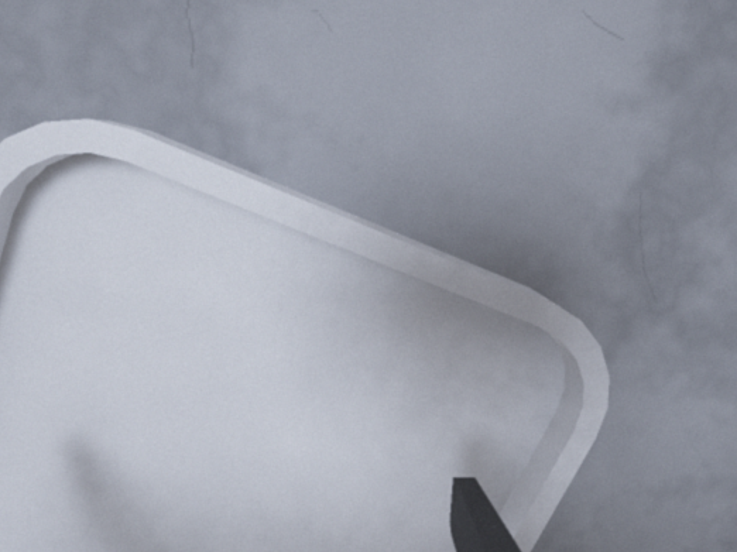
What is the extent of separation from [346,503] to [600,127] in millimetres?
108

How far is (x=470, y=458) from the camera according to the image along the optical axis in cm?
13.8

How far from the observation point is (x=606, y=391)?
12.7 cm

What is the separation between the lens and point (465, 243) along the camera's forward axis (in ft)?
0.42

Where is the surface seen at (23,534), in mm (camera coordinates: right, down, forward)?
(-84, 63, 128)

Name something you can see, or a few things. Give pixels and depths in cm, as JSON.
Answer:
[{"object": "tray", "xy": [223, 394], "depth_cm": 12.6}]

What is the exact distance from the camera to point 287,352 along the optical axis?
125mm

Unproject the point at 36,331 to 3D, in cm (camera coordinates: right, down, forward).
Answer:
(-7.3, 1.2, 11.7)

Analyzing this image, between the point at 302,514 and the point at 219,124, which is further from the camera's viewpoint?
the point at 302,514

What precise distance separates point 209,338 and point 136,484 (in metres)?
0.04

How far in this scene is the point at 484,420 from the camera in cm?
13.6

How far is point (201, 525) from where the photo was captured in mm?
133

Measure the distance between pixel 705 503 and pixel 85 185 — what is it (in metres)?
0.18

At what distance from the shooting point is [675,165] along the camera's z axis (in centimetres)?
12.8

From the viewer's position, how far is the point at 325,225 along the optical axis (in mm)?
109

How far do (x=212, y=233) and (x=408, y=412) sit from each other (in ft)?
0.21
